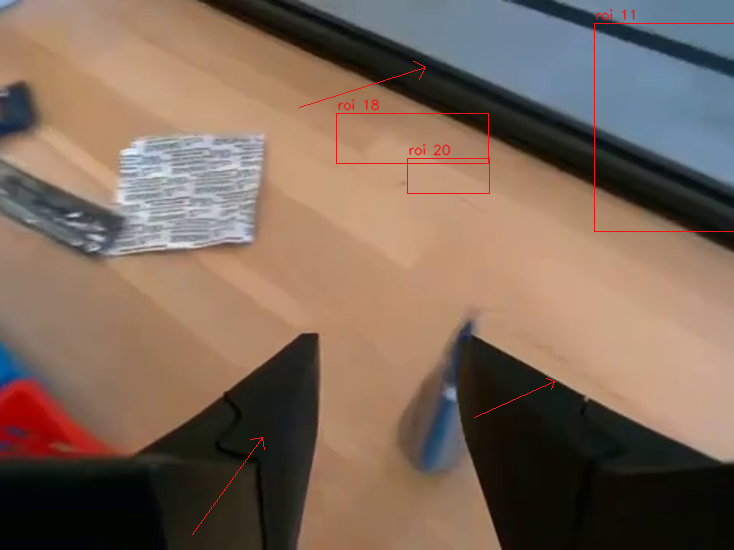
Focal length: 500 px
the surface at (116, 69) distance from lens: 342 millimeters
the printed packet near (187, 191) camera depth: 289 millimeters
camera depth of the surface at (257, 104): 317 millimeters
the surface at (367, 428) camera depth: 225 millimeters
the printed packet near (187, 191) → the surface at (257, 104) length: 76 millimeters
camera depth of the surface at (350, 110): 310 millimeters
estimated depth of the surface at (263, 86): 324 millimeters
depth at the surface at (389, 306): 250 millimeters
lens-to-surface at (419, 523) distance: 207 millimeters
